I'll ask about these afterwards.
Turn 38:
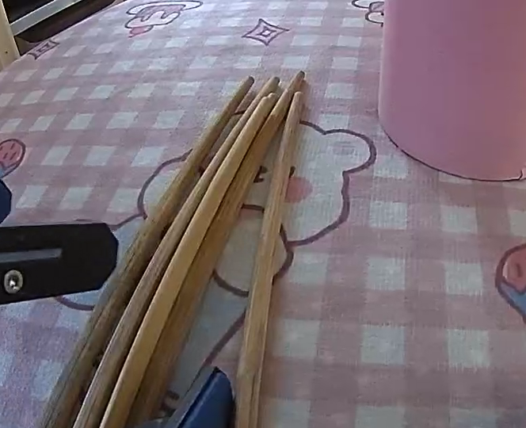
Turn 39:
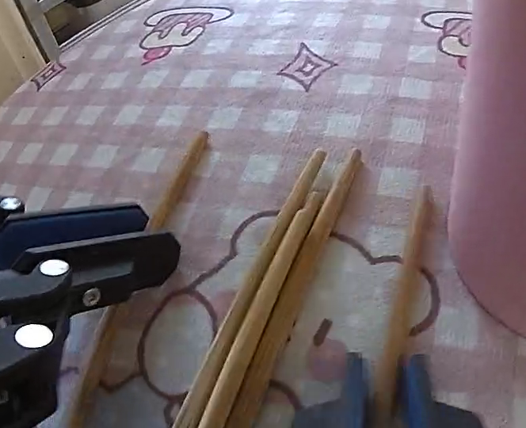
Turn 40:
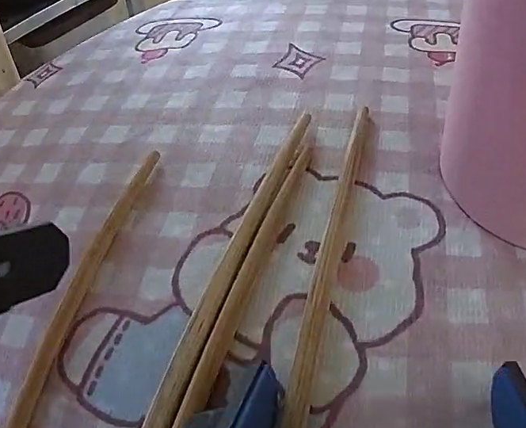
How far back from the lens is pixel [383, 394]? 11.8 cm
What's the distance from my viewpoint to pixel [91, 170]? 19.6 cm
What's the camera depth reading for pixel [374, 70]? 21.8 cm
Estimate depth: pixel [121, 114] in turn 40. 22.0 cm
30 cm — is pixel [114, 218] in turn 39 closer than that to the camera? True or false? true
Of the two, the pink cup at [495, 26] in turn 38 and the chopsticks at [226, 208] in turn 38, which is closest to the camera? the pink cup
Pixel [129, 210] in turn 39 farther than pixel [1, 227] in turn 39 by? 2.9 cm
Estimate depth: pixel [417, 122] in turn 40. 19.0 cm
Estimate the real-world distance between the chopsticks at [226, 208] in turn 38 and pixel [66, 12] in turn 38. 83.0 cm
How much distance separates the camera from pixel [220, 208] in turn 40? 17.0 cm
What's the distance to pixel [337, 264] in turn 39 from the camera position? 14.3 cm
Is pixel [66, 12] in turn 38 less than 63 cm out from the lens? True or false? false
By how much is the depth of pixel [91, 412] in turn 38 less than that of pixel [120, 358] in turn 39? 2.5 cm
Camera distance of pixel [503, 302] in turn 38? 12.9 cm
